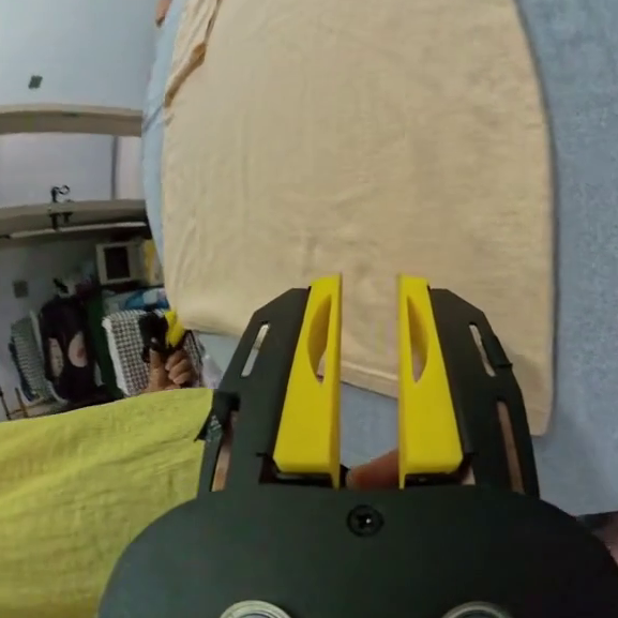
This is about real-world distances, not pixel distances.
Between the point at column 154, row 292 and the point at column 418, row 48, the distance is 1451 millimetres.
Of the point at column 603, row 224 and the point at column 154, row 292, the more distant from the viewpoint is the point at column 154, row 292.
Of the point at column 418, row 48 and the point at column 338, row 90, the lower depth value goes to the point at column 418, row 48.
